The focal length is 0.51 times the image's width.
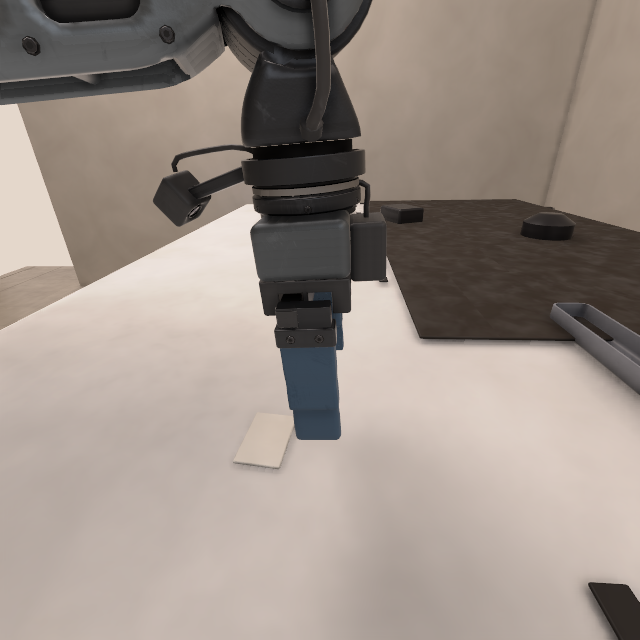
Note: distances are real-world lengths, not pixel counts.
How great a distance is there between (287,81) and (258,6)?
2.6 cm

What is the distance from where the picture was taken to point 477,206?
1.478 m

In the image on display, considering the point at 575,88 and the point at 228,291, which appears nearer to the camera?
the point at 228,291

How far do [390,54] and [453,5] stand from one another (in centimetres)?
40.1

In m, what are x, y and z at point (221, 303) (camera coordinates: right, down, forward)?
(-0.168, -0.028, 0.580)

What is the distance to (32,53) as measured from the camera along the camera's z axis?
0.129 meters

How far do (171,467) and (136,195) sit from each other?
108.84 inches

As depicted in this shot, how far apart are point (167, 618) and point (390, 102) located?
2561 millimetres

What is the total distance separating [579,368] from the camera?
0.388 m

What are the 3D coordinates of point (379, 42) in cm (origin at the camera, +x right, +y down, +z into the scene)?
(35.5, -165.5, 203.3)

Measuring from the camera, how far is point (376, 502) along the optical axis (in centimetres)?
24.4

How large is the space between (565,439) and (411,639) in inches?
8.34

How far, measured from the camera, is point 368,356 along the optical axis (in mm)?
420

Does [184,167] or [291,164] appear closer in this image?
[291,164]

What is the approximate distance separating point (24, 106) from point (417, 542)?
10.964 feet

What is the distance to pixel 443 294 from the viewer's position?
0.576m

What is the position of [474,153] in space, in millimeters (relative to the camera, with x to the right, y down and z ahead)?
(1021, -1101, 2253)

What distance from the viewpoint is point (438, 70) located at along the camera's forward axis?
2.073m

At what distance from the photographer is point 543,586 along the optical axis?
195 millimetres

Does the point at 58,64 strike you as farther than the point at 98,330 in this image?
No

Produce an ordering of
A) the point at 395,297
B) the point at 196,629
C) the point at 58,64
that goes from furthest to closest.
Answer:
the point at 395,297, the point at 196,629, the point at 58,64

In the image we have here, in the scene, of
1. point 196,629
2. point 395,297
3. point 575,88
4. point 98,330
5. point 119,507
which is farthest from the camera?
point 575,88

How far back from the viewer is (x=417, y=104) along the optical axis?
215.6 centimetres
